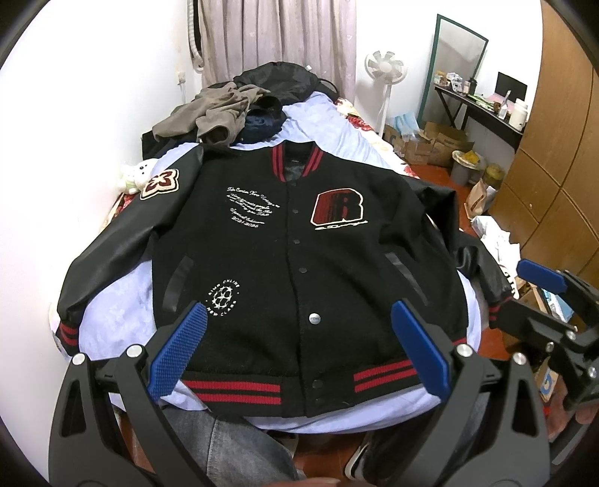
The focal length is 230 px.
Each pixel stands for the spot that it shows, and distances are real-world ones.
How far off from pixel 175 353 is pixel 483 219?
1653 mm

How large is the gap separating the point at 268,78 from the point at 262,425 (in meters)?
1.581

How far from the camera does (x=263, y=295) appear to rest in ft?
1.024

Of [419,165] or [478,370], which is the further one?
[419,165]

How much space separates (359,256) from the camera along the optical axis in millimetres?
362

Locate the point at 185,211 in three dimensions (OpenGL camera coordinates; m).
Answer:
(-0.221, 0.062, -0.407)

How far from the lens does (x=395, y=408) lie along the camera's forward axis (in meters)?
0.254

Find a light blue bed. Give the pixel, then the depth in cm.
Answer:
[124, 292], 25.4 cm

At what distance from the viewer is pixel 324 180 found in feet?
1.923

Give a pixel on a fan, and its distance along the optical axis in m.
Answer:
[386,71], 1.298 m

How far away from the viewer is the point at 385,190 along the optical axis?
1.663 feet

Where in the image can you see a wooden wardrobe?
(554, 150)

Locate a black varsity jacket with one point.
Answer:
(300, 255)

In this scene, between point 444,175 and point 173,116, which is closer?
point 173,116

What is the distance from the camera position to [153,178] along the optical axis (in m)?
0.397

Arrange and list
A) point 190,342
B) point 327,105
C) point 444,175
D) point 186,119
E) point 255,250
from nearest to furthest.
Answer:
1. point 190,342
2. point 255,250
3. point 186,119
4. point 327,105
5. point 444,175

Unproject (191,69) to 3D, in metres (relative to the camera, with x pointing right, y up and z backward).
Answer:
(-0.816, 1.300, -1.219)

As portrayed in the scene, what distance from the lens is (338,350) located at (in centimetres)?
25.8

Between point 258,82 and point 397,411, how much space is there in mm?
1567

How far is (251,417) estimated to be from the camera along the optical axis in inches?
9.88

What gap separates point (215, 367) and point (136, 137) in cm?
104.4
